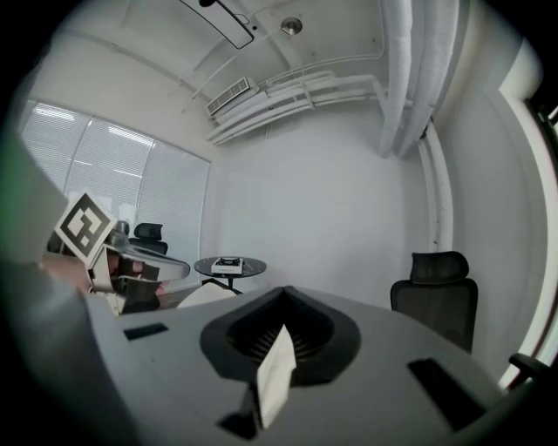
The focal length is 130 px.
Question: What's the additional depth of the point at 198,179 compared with the point at 189,292?
Answer: Depth difference is 1.1 feet.

Question: What's the additional depth of the point at 278,210 compared with the point at 336,167?
Answer: Depth difference is 1.0 feet.

Question: Give me the depth of the point at 245,260.
Answer: Estimated at 5.2 feet.

Question: distance from camera to the point at 304,268?
Answer: That's 5.0 feet.

Question: Where along the depth axis is the point at 338,208, counting from the camera?
Answer: Estimated at 4.6 feet.

